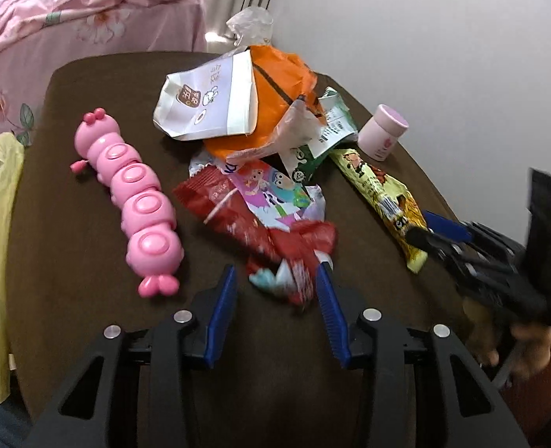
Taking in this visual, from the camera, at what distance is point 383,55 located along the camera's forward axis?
0.73 metres

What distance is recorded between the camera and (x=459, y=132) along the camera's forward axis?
55.0cm

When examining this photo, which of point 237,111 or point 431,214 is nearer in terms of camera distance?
point 237,111

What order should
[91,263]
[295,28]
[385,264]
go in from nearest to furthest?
[91,263]
[385,264]
[295,28]

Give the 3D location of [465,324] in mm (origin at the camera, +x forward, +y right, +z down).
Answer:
(192, 217, 118)

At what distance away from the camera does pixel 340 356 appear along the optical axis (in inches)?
2.70

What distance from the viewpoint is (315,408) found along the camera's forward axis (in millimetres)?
111

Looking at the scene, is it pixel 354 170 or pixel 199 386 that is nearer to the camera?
pixel 199 386

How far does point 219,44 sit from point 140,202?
208.0cm

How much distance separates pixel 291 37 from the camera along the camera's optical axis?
128.4 centimetres

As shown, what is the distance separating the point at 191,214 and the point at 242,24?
5.848 ft

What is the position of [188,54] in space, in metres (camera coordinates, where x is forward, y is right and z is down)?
(0.301, -0.141, -0.273)

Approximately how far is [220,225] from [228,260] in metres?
0.03

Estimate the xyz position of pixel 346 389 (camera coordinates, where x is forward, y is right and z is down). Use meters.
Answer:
(0.123, 0.045, 0.107)

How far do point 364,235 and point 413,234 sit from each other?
46 millimetres

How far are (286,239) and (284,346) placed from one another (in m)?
0.06

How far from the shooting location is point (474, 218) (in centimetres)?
56.3

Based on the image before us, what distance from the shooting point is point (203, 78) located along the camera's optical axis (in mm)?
176

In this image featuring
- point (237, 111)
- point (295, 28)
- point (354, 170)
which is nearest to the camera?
point (237, 111)

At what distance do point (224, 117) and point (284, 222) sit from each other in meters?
0.09

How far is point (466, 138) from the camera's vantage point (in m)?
0.53

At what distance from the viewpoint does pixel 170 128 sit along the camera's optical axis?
16.1cm
